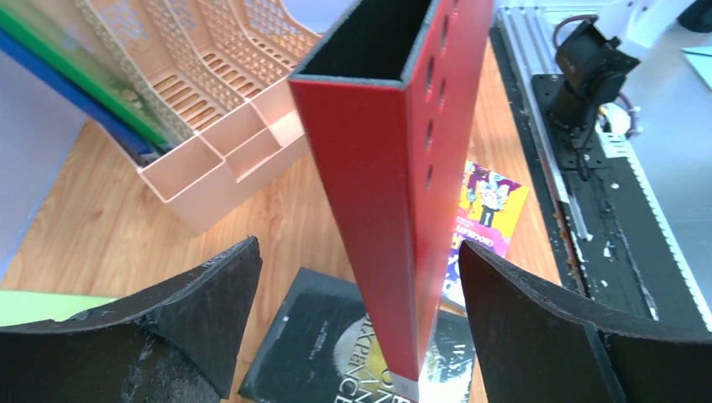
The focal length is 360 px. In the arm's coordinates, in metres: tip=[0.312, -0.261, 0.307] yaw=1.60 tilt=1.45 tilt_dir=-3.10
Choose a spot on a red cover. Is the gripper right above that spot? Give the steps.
Red cover: at (423, 56)
Spot straight below the gripper: (359, 247)
Error right in the picture ≈ 0.019 m
Error up in the picture ≈ -0.011 m, ignoring height (the point only appears above the landing spot because of the viewpoint)
Picture right, in the arm's axes = (cos(yaw), sin(yaw)) = (cos(1.60), sin(1.60)) = (-0.029, 1.000)
Picture up, in the arm's axes = (-sin(yaw), cos(yaw)) = (-1.000, -0.029)
Move = error right * picture right + error up * picture up = 0.019 * (-0.029, 1.000) + (-0.011) * (-1.000, -0.029) = (0.010, 0.019) m
Target = tip + move = (0.312, -0.261) + (0.010, 0.019) = (0.322, -0.242) m
Length of the move = sqrt(0.010^2 + 0.019^2) = 0.021 m
Lined up (within 0.02 m)? 0.021 >= 0.02, so no
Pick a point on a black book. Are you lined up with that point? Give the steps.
Black book: at (317, 364)
Spot straight below the gripper: (359, 247)
Error right in the picture ≈ -0.060 m
Error up in the picture ≈ -0.006 m
Picture right, in the arm's axes = (cos(yaw), sin(yaw)) = (cos(1.60), sin(1.60)) = (-0.029, 1.000)
Picture up, in the arm's axes = (-sin(yaw), cos(yaw)) = (-1.000, -0.029)
Move = error right * picture right + error up * picture up = -0.060 * (-0.029, 1.000) + (-0.006) * (-1.000, -0.029) = (0.008, -0.060) m
Target = tip + move = (0.312, -0.261) + (0.008, -0.060) = (0.320, -0.321) m
Length of the move = sqrt(0.008^2 + (-0.060)^2) = 0.061 m
Lined up (within 0.02 m)? 0.061 >= 0.02, so no
